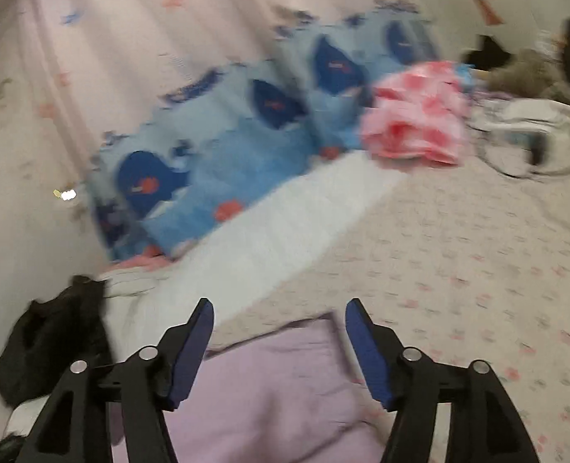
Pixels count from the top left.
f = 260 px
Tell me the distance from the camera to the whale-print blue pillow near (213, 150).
70.3 cm
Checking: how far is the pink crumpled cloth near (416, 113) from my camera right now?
52.0 cm
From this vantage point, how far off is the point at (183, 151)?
68.6 cm
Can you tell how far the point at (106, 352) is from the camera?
53.0 cm
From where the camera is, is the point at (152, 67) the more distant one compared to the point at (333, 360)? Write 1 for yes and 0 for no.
1
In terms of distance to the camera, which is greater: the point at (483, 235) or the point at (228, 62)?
The point at (228, 62)
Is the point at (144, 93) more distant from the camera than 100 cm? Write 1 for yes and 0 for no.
0
